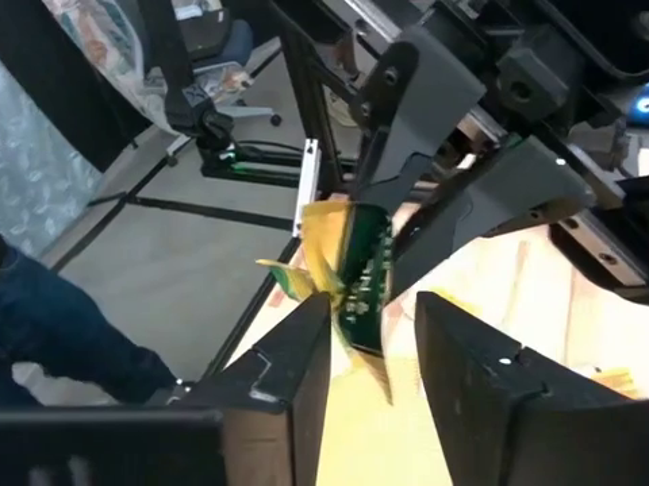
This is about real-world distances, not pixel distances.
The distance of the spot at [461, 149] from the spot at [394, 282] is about 6.2 centimeters.
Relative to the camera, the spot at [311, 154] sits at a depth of 67.9 centimeters.
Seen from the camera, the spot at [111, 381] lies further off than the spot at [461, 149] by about 100.5 centimeters.
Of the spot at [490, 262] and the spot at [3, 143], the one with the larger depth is the spot at [3, 143].
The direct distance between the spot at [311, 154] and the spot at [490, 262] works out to 30.8 centimeters.
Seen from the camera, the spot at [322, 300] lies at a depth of 9.7 centimeters.
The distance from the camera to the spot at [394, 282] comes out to 12.8 centimeters.
